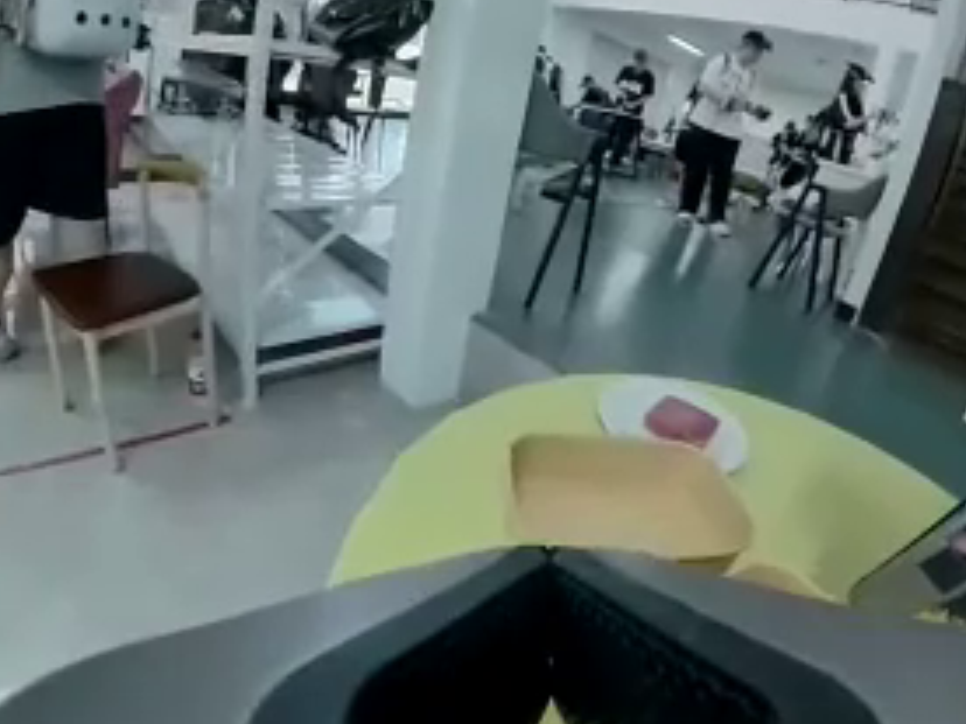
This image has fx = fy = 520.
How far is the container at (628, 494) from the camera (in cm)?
38.5
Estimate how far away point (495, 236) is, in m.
1.578
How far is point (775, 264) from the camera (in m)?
3.274
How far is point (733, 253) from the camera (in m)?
3.297
